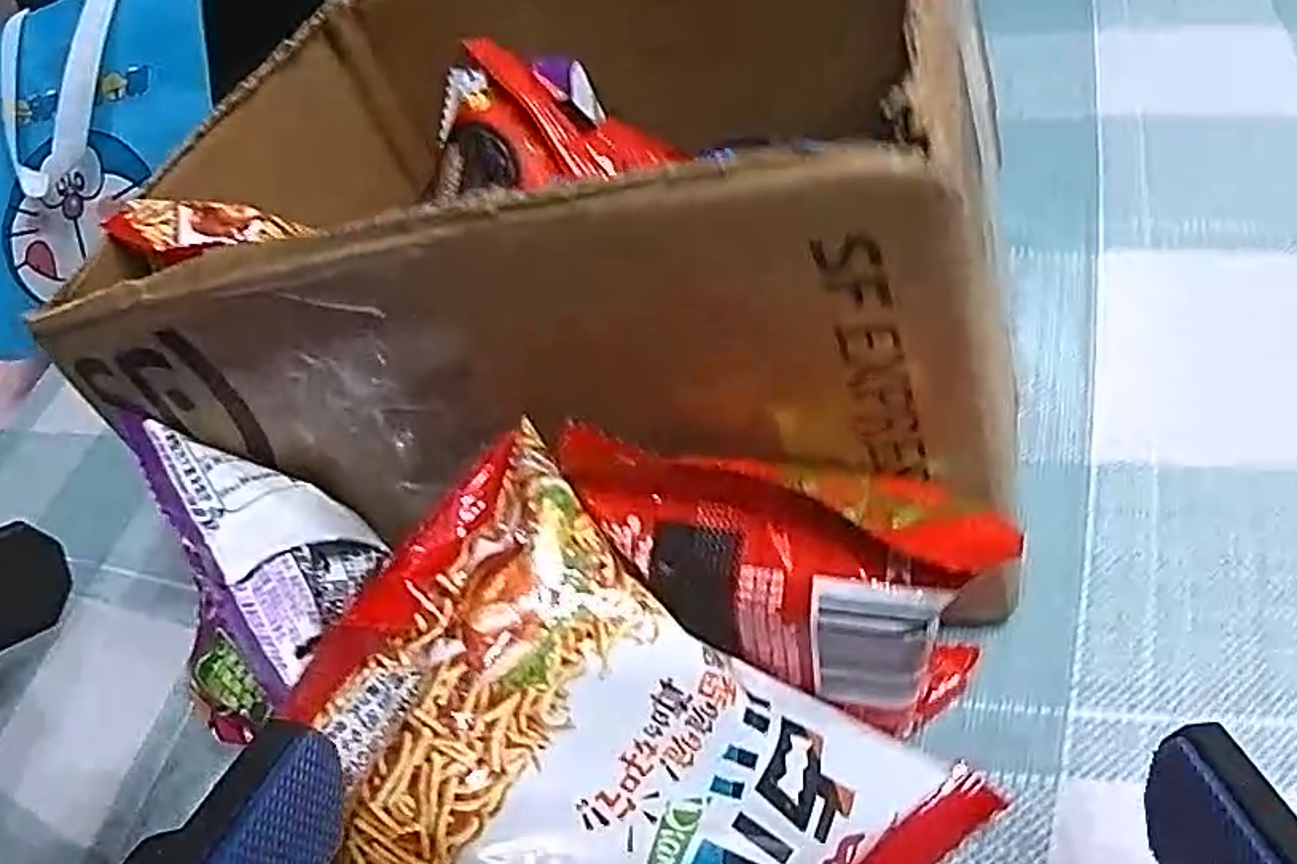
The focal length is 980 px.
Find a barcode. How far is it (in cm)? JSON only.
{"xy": [872, 635], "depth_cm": 15.2}
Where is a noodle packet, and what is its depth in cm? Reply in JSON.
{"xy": [580, 786], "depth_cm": 13.7}
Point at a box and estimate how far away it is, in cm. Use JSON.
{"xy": [757, 303], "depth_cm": 14.3}
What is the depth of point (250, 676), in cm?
17.8
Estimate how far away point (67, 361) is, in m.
0.20
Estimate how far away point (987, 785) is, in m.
0.17
